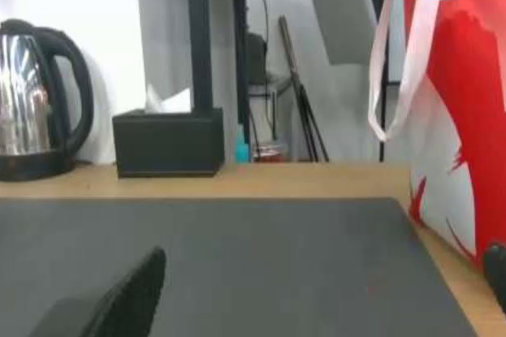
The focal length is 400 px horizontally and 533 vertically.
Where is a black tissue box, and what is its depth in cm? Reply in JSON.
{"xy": [156, 144], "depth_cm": 79.2}
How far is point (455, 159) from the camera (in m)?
0.391
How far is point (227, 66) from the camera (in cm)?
133.7
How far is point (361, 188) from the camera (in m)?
0.728
